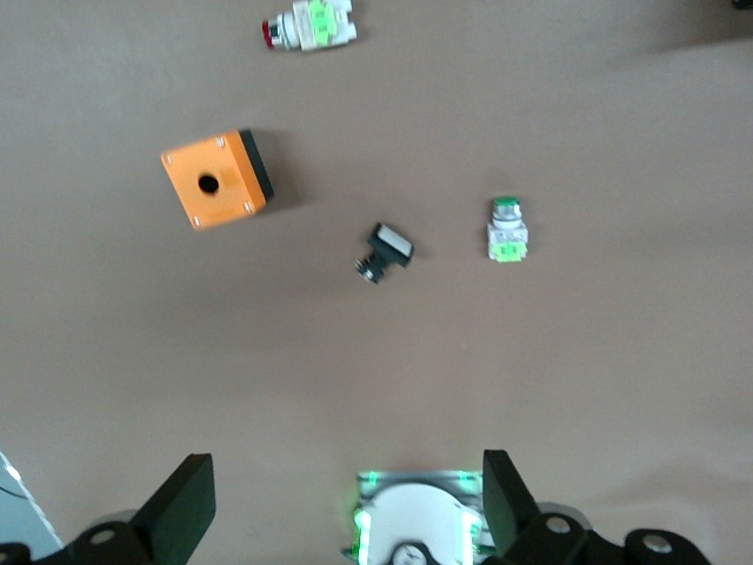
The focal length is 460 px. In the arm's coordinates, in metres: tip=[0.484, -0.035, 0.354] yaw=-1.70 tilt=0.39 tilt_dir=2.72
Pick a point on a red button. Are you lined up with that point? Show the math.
Red button: at (310, 24)
Going straight down, the gripper lands at: (408, 195)
Error right in the image ≈ -0.087 m
Error up in the image ≈ 0.161 m
Image right, in the arm's axes = (cos(yaw), sin(yaw)) = (cos(-1.70), sin(-1.70)) = (-0.129, -0.992)
Image up, in the arm's axes = (-sin(yaw), cos(yaw)) = (0.992, -0.129)
Move = error right × image right + error up × image up = -0.087 × (-0.129, -0.992) + 0.161 × (0.992, -0.129) = (0.171, 0.066) m
New position = tip + move = (0.484, -0.035) + (0.171, 0.066) = (0.655, 0.031) m
Length of the move = √(0.171² + 0.066²) = 0.183 m
Lined up (within 0.02 m)? 0.183 ≥ 0.02, so no
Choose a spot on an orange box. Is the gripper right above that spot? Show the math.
Orange box: at (214, 179)
Going straight down, the gripper lands at: (408, 195)
Error right in the image ≈ -0.187 m
Error up in the image ≈ 0.028 m
Image right, in the arm's axes = (cos(yaw), sin(yaw)) = (cos(-1.70), sin(-1.70)) = (-0.129, -0.992)
Image up, in the arm's axes = (-sin(yaw), cos(yaw)) = (0.992, -0.129)
Move = error right × image right + error up × image up = -0.187 × (-0.129, -0.992) + 0.028 × (0.992, -0.129) = (0.052, 0.182) m
New position = tip + move = (0.484, -0.035) + (0.052, 0.182) = (0.536, 0.147) m
Length of the move = √(0.052² + 0.182²) = 0.189 m
Lined up (within 0.02 m)? 0.189 ≥ 0.02, so no
